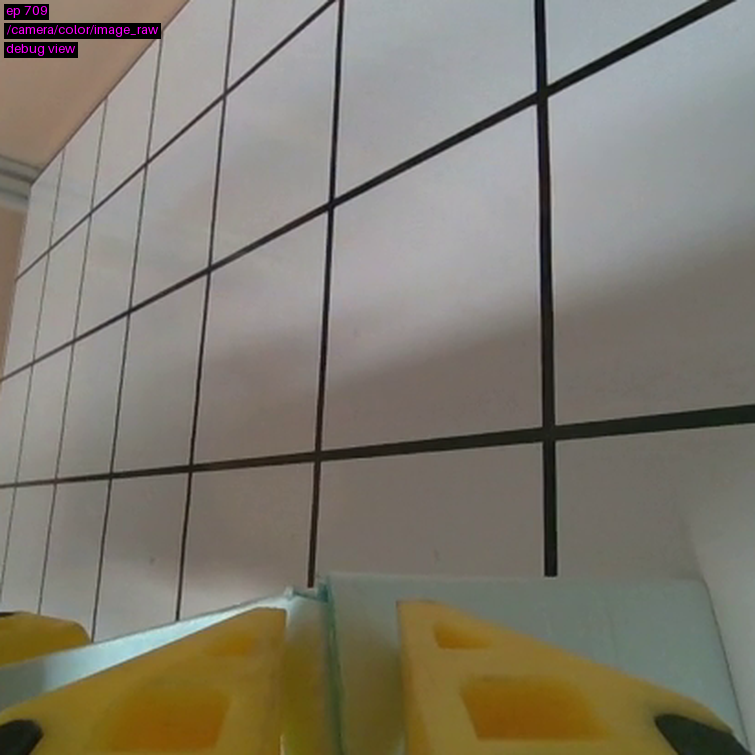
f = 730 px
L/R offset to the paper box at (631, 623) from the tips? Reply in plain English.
5.2 cm to the right to line up with the paper box at (631, 623).

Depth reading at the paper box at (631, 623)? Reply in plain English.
Approximately 12.7 cm.

